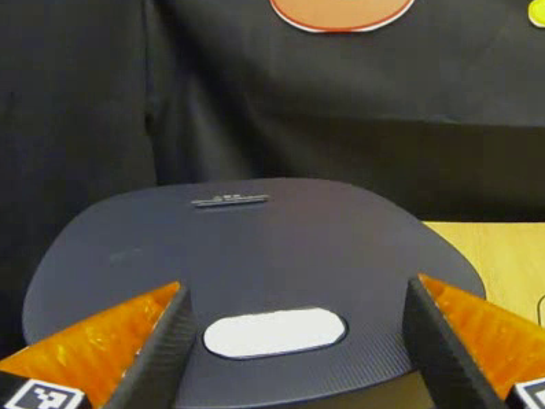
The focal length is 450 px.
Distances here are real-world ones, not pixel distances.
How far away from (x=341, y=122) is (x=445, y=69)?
0.20 meters

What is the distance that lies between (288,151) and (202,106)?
0.689 feet

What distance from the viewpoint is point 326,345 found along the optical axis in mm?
146

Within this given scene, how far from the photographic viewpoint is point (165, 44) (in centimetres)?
83.9

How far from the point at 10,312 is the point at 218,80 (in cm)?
73.6

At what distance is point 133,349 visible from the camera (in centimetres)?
11.6

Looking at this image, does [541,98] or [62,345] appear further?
[541,98]

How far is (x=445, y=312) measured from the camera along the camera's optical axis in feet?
0.41

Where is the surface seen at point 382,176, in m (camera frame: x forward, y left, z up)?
(0.716, -0.184, 0.050)

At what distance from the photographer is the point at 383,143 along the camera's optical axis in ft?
2.25

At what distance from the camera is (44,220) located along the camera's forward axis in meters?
0.83

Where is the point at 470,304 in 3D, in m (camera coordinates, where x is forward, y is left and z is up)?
(0.126, -0.061, -0.039)

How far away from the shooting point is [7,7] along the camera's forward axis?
63.6 cm

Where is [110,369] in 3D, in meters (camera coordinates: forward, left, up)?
(0.103, 0.042, -0.052)

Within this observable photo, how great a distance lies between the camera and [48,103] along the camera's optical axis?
0.77m

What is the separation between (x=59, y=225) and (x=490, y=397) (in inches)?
36.50

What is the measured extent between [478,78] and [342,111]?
230 millimetres

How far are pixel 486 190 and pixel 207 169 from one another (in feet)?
1.72

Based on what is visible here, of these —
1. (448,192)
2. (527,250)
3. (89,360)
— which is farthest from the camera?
(448,192)

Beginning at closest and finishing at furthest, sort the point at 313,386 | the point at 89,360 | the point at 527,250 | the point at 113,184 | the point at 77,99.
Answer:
the point at 89,360 < the point at 313,386 < the point at 527,250 < the point at 77,99 < the point at 113,184

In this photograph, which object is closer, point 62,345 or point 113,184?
point 62,345

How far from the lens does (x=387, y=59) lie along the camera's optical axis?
63.8 cm
